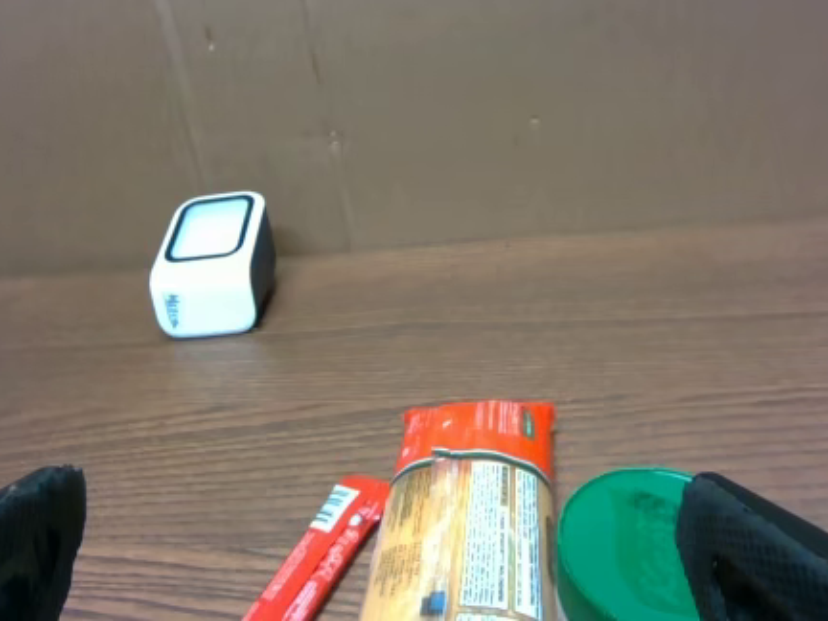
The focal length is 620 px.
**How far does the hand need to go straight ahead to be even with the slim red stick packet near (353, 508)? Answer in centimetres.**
17 centimetres

